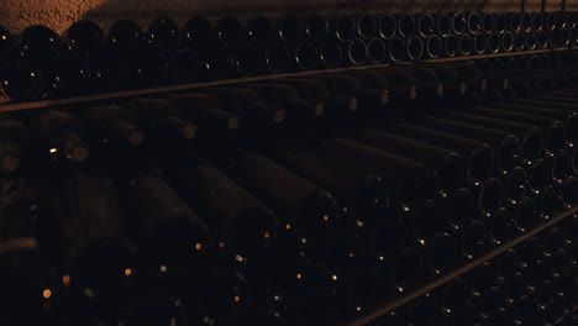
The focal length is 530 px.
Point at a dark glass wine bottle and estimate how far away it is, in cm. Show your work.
Position in the image: (289, 200)
Endpoints: (237, 153), (329, 235)
Size in the image = sqrt((329 - 237)^2 + (235 - 153)^2) = 123 px
True size: about 17.0 cm
Depth = focal length * true size / size in the image = 530 * 17.0 / 123 = 73.3 cm
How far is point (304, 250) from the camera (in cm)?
74.5
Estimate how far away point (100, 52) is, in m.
0.926
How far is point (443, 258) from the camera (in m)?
0.956
